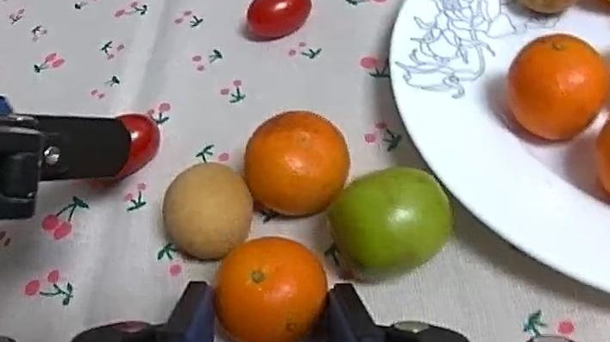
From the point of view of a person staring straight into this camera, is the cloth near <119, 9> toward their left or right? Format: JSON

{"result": "right"}

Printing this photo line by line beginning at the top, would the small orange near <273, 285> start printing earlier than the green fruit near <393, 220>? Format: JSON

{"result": "no"}

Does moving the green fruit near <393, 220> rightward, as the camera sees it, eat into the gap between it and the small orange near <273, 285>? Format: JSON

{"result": "no"}

